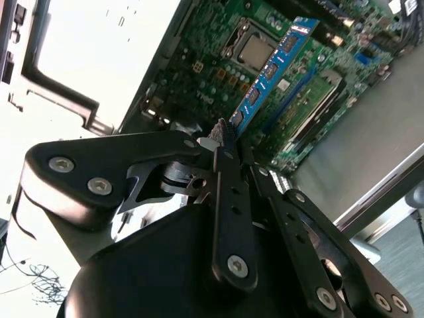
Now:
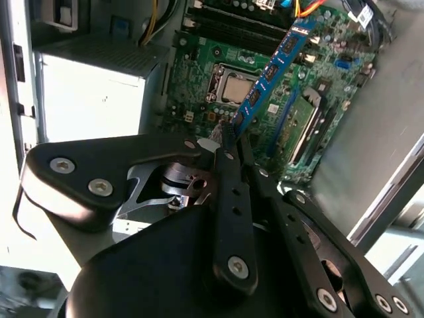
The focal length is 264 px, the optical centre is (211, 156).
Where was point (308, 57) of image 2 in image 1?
[336, 39]
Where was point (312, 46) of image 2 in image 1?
[343, 29]
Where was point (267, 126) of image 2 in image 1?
[271, 102]
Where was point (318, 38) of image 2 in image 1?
[351, 22]
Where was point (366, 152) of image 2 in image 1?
[364, 147]
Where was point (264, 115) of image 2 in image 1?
[272, 90]
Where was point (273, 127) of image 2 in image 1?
[277, 105]
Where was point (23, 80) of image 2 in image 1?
out of view
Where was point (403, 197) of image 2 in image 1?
[401, 188]
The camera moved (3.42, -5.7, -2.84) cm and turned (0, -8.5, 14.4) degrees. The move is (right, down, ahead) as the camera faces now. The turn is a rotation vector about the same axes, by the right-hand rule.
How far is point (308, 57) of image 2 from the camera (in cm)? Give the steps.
Same point in image 1: (336, 39)
Lens distortion: small
Without the rotation = (336, 39) rotated by (0, 8.5, -14.4) degrees = (350, -5)
Disparity in y = -5 - 57 = -62 px
Pixels from centre = -5 - 156 = -161 px
Depth = (focal length · move down - pixels from centre · move ahead) / disparity = (264 · (-5.7) - (-161) · (-2.84)) / (-62) = (-1504.8 - 457.24) / (-62) = -1962.04 / (-62) = 31.6 cm
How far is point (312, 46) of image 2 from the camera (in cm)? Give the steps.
Same point in image 1: (343, 29)
Lens distortion: small
Without the rotation = (343, 29) rotated by (0, 8.5, -14.4) degrees = (355, -18)
Disparity in y = -18 - 46 = -64 px
Pixels from centre = -18 - 156 = -174 px
Depth = (focal length · move down - pixels from centre · move ahead) / disparity = (264 · (-5.7) - (-174) · (-2.84)) / (-64) = (-1504.8 - 494.16) / (-64) = -1998.96 / (-64) = 31.2 cm
